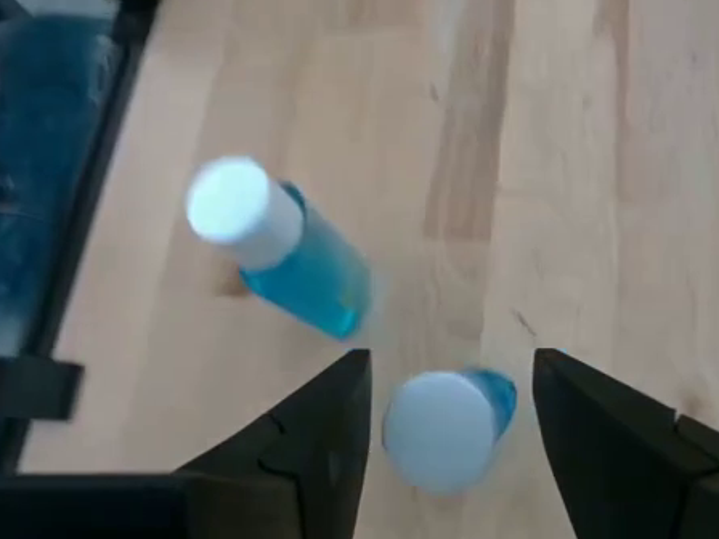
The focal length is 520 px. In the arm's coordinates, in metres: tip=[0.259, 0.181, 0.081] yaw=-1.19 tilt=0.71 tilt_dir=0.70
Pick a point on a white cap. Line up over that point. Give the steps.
White cap: pixel (244, 214)
Where the gripper would land: (492, 402)
Gap right in the picture ~ -0.048 m
Gap up in the picture ~ 0.037 m
Picture right, in the arm's axes = (cos(yaw), sin(yaw)) = (cos(-1.19), sin(-1.19)) = (0.372, -0.928)
Picture up, in the arm's axes = (-sin(yaw), cos(yaw)) = (0.928, 0.372)
Move = gap right * picture right + gap up * picture up = -0.048 * (0.372, -0.928) + 0.037 * (0.928, 0.372) = (0.016, 0.058) m
New position = tip + move = (0.259, 0.181) + (0.016, 0.058) = (0.275, 0.239) m
Distance to move = sqrt(0.016**2 + 0.058**2) = 0.060 m
Lined up already (within 0.02 m)? 0.060 >= 0.02, so no
